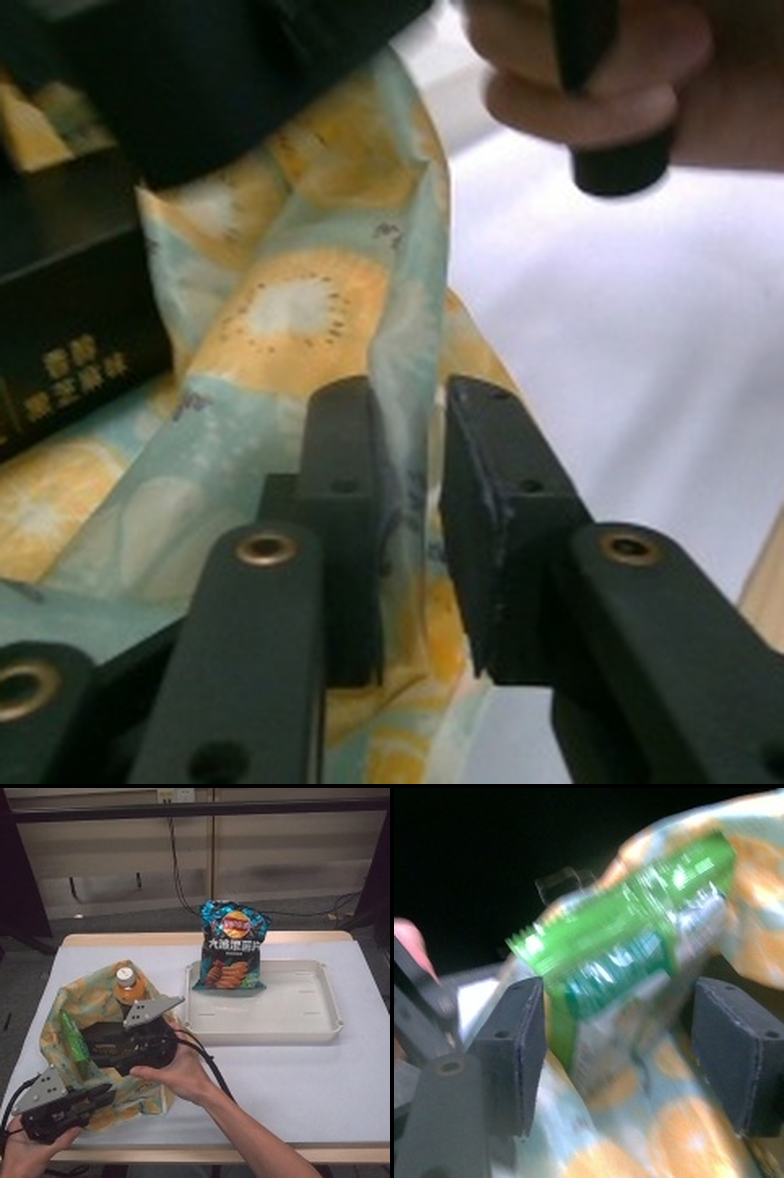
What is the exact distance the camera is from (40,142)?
20.1cm

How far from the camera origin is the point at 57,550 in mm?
166

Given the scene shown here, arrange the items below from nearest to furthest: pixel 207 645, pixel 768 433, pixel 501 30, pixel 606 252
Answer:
1. pixel 207 645
2. pixel 501 30
3. pixel 768 433
4. pixel 606 252

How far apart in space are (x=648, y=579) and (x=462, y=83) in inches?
14.80

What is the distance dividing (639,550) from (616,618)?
0.043 ft

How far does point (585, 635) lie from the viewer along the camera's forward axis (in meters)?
0.067

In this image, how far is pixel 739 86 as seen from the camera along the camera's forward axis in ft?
0.513

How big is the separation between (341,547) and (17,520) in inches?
5.13

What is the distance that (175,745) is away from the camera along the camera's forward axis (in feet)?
0.156

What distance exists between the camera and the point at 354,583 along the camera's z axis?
0.076 metres

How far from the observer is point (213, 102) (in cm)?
8.0

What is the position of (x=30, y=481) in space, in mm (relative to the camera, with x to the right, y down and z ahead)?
(-95, 24, 179)

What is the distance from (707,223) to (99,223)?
29.9 centimetres

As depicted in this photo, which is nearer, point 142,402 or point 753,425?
point 142,402

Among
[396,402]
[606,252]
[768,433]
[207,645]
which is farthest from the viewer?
[606,252]

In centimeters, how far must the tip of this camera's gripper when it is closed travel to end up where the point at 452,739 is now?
7.5

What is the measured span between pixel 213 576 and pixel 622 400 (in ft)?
0.714

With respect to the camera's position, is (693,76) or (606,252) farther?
(606,252)

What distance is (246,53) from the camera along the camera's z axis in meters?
0.080

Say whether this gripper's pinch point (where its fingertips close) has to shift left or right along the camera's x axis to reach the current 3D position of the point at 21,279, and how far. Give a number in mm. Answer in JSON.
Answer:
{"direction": "left", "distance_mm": 91}

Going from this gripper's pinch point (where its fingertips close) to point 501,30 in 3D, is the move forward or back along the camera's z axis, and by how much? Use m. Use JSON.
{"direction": "forward", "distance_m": 0.035}

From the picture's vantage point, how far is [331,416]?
9.4cm

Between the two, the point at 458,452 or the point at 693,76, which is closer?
the point at 458,452

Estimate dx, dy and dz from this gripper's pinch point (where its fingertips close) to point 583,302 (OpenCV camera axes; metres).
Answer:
(0.077, -0.045, 0.187)

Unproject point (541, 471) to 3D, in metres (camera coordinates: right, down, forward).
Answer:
(0.017, 0.009, 0.081)

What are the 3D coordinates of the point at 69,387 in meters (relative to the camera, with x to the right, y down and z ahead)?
(-0.089, -0.001, 0.189)

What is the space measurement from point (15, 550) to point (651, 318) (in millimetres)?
248
